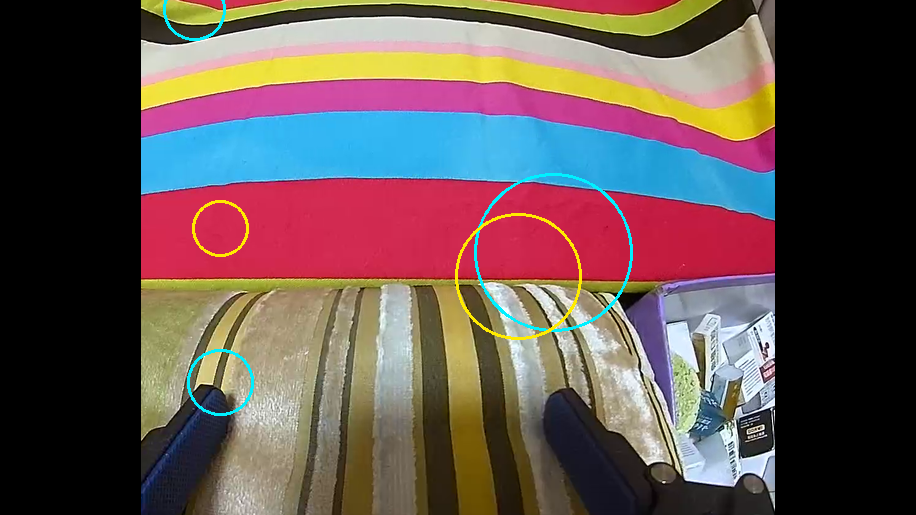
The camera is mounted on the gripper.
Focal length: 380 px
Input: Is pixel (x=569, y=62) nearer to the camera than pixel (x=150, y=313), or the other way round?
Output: Going with pixel (x=150, y=313).
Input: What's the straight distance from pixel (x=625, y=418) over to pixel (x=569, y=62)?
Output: Best guess: 32.6 centimeters.
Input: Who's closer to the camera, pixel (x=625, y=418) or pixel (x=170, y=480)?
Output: Pixel (x=170, y=480), I think.
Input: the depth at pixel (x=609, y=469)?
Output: About 7.1 centimeters from the camera.
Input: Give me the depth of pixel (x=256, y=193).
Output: Depth: 19.7 centimeters.
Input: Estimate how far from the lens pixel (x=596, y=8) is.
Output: Around 41.8 centimeters.
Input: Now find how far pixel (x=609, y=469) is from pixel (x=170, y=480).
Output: Just about 9.8 centimeters.
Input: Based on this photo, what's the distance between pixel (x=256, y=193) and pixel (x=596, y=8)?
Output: Estimated: 49.3 centimeters.
